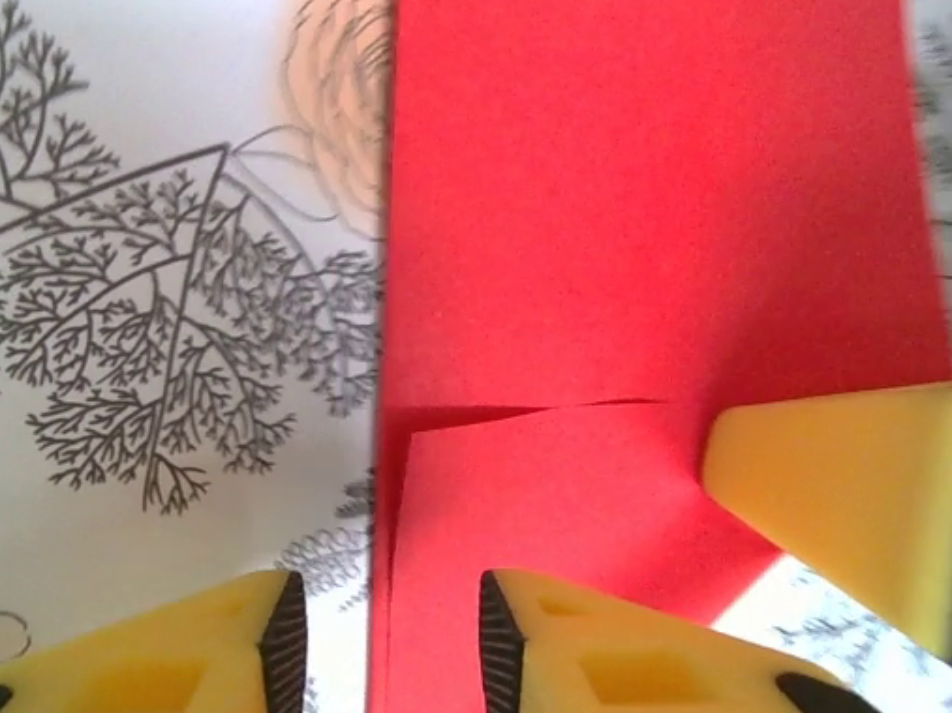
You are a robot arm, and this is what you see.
How far does the TCP still need to travel forward to reach the level of the bright red paper sheet at [656, 182]?
A) 4.8 cm
B) 9.1 cm
=> A
Along the approach direction, how far must the gripper still advance to reach the white floral-printed table cover at [79, 115]?
A) 1.9 cm
B) 4.0 cm
C) 8.2 cm
=> A
Looking at the image, is the white floral-printed table cover at [79, 115] situated on the gripper's left or right?
A) right
B) left
=> B
The bright red paper sheet at [656, 182] is to the right of the end effector, true?
A) Yes
B) No
=> A
